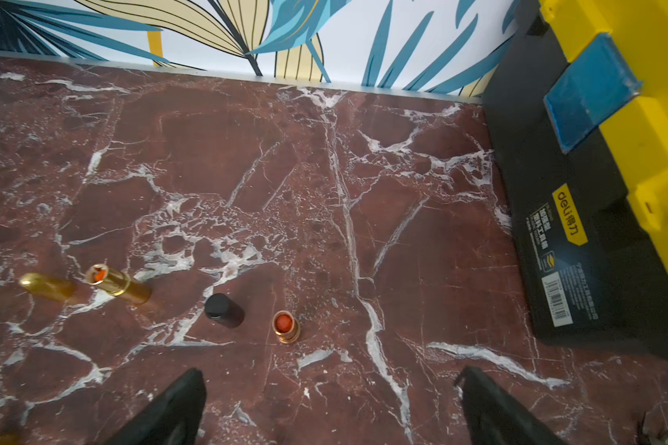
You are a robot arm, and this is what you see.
[INFO] gripper lateral delta to the gold tube located at <104, 277>: 17.9 cm to the left.
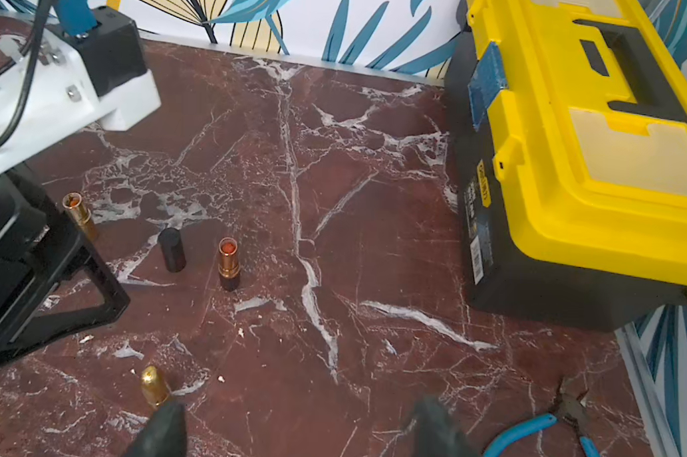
[INFO] gripper lateral delta to the black cap located at <171, 242>: 11.5 cm to the left.
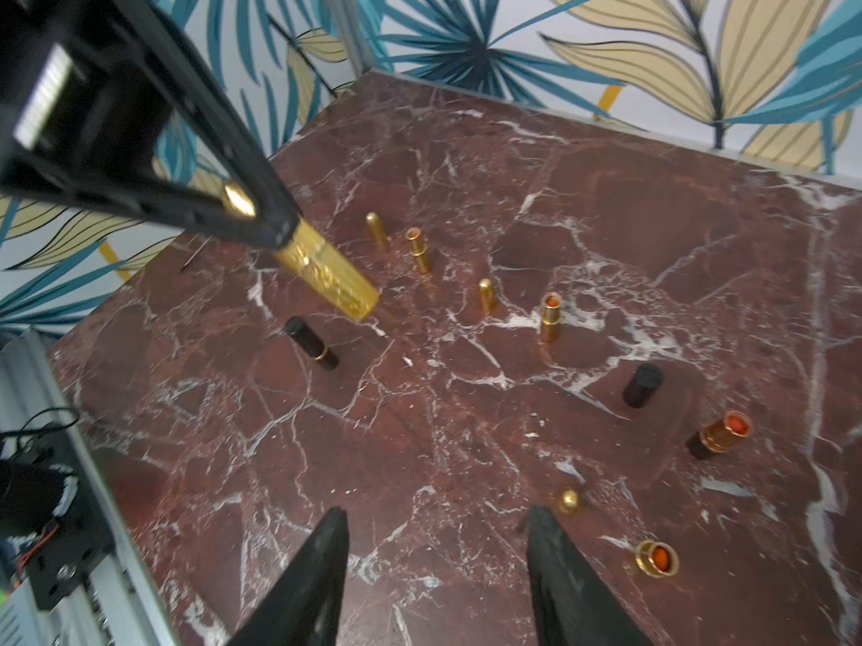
[INFO] gripper lateral delta to the black cap located at <645, 382>: 16.6 cm to the right.
